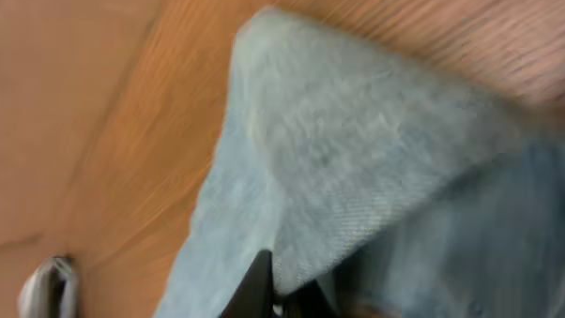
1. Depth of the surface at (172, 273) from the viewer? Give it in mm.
284 millimeters
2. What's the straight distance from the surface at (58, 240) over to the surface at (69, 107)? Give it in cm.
42.3 centimeters
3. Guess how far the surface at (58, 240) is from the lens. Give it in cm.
63.2 centimeters
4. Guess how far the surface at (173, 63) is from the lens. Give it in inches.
10.4 inches
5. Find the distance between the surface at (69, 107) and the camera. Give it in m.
0.355 meters
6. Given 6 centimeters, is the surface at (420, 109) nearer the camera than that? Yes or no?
no
